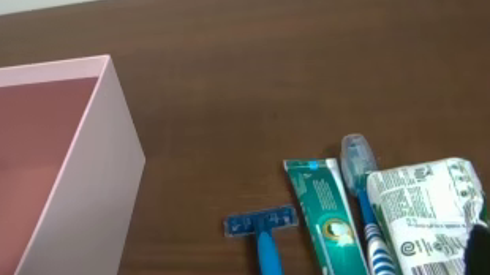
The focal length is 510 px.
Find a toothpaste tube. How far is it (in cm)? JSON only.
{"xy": [315, 174], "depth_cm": 31.5}
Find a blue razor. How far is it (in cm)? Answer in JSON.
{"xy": [248, 223], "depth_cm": 30.1}
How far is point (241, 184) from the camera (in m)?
0.339
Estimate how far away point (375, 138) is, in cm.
34.8
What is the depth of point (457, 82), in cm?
37.7
